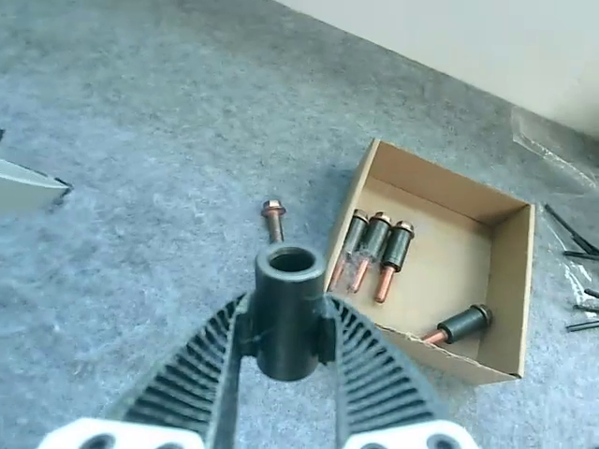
Taking the black sleeve at (288, 310) as the reference, how far behind it is the spot at pixel (103, 47) in depth? Round it.
Answer: roughly 11 inches
Say the depth of the bolt at (273, 220). Round it.
Answer: roughly 14 inches
distance from camera to the box at (510, 282)? Round it.
Answer: roughly 14 inches
how far between the box at (510, 282) and the spot at pixel (278, 108)
Round it.
Answer: roughly 10 inches
In terms of distance to the camera, which is greater: the spot at pixel (278, 108) or the spot at pixel (482, 434)?
Answer: the spot at pixel (278, 108)
Which is the closer of the two, the spot at pixel (11, 271) or the spot at pixel (288, 180)?
Answer: the spot at pixel (11, 271)
